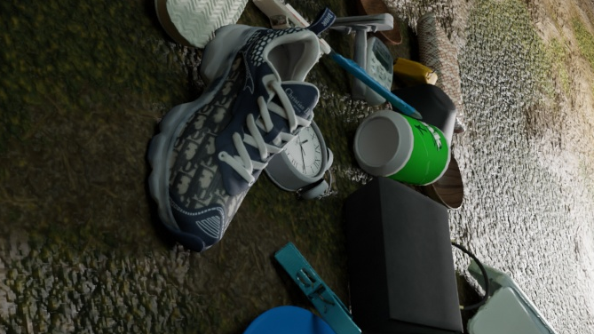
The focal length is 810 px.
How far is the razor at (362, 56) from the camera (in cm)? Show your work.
Edge pixels: (373, 14), (373, 105)
Physical size across the line of sight ≈ 12.5 cm
Apparent size = 105 - 14 = 91 px
Depth = focal length × physical size / apparent size = 810 × 12.5 / 91 = 111.3 cm
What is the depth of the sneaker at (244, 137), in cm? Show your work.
Edge pixels: (305, 25), (157, 215)
Physical size across the line of sight ≈ 22.9 cm
Apparent size = √((305 - 157)² + (215 - 25)²) = 241 px
Depth = focal length × physical size / apparent size = 810 × 22.9 / 241 = 77.0 cm
